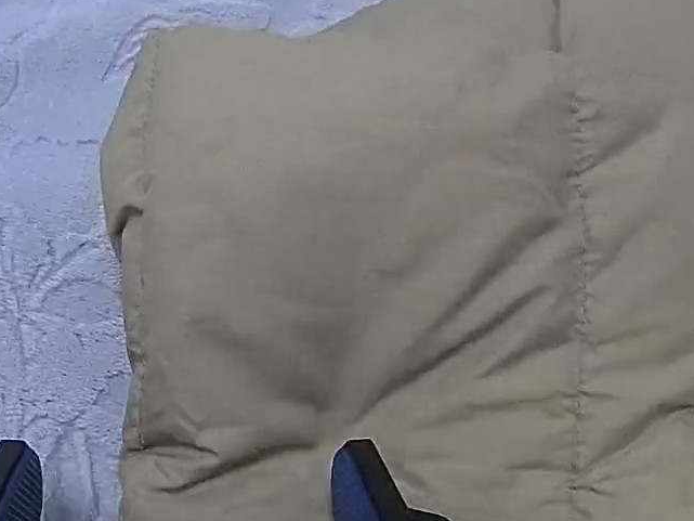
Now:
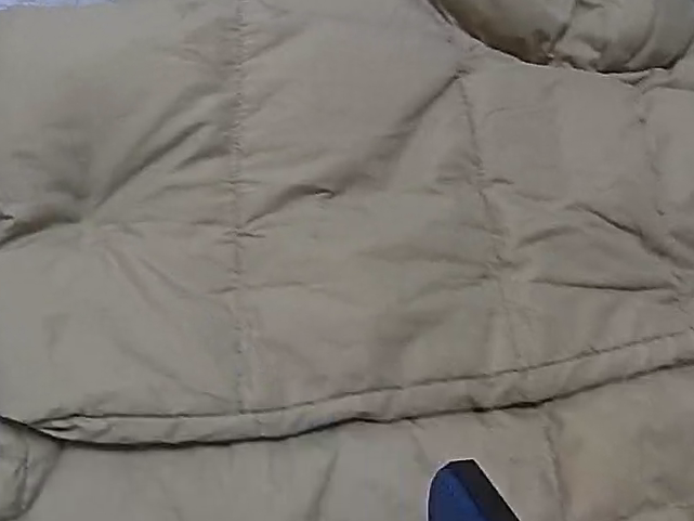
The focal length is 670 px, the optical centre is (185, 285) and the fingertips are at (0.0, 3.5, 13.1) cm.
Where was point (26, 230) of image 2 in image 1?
[233, 465]
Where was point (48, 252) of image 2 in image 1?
[276, 512]
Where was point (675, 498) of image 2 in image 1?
out of view
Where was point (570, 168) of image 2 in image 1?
out of view
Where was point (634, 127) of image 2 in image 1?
out of view
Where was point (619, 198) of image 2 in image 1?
out of view
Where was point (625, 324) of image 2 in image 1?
out of view
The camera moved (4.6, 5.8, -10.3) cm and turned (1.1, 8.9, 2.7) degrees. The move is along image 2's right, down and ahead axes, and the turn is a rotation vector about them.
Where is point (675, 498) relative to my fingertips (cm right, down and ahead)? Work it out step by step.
In image 1: out of view, so can't triangulate
Estimated depth ≈ 19.3 cm
Right of the camera ≈ 18.4 cm
Down from the camera ≈ 8.0 cm
Offset = (right, down, depth) − fingertips = (18.4, 8.0, 19.3) − (0.0, 3.5, 13.1) = (18.4, 4.5, 6.2) cm
Between the fingers? no
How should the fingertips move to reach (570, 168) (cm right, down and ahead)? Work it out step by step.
In image 1: out of view, so can't triangulate
Estimated depth ≈ 24.0 cm
Right of the camera ≈ 15.8 cm
Down from the camera ≈ -4.8 cm
Offset = (right, down, depth) − fingertips = (15.8, -4.8, 24.0) − (0.0, 3.5, 13.1) = (15.8, -8.3, 10.9) cm
Between the fingers? no
